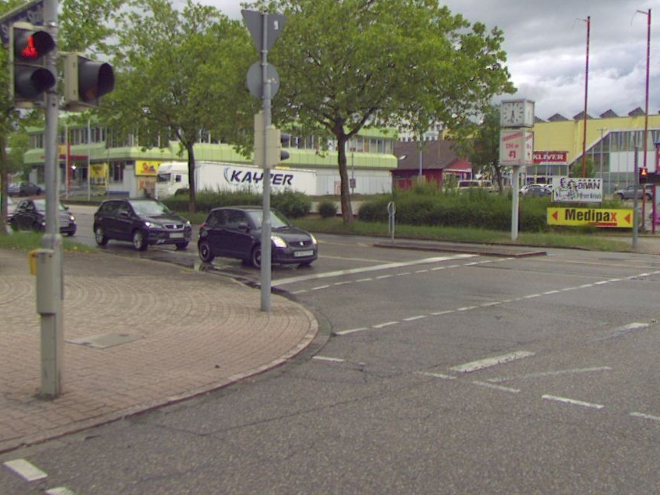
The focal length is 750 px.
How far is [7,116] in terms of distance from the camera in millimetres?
25052

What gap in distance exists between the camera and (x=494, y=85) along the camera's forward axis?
30252mm

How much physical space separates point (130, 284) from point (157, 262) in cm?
500

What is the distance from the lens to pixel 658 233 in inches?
1248

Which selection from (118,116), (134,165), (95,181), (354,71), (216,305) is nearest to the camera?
(216,305)

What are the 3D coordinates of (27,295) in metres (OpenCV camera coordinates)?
(-4.69, 0.73, 11.33)

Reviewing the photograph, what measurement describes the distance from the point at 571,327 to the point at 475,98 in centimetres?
2132

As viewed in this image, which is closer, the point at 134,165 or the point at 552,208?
the point at 552,208

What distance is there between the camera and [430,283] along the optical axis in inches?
608

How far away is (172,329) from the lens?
9258 mm

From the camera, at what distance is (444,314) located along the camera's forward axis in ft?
37.1

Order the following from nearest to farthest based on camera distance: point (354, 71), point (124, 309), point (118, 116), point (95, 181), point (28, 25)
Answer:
1. point (28, 25)
2. point (124, 309)
3. point (354, 71)
4. point (118, 116)
5. point (95, 181)

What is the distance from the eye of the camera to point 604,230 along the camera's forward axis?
32.2 meters

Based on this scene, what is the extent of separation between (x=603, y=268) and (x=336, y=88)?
47.7 ft

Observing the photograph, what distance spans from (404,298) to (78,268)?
761cm

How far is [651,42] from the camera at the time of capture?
31670 millimetres

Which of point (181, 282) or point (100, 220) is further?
point (100, 220)

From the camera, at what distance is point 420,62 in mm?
26355

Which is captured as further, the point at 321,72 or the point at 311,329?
the point at 321,72

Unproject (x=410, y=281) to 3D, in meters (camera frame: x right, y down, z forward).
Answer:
(1.69, 0.68, 16.16)

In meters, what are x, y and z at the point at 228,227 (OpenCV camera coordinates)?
(-2.70, -0.50, 19.79)

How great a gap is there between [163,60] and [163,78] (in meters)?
0.95

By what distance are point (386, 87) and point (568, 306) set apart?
1793cm
